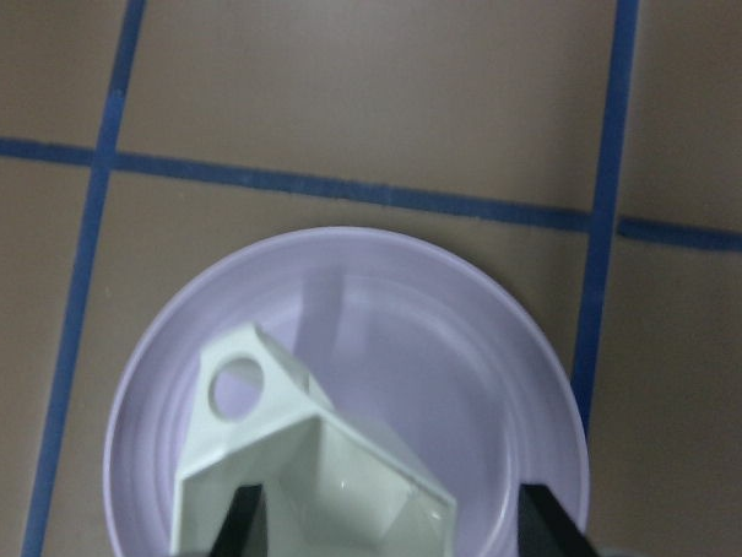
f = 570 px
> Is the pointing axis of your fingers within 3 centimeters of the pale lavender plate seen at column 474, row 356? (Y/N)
N.
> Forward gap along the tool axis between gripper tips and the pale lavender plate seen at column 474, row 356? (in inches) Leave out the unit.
3.6
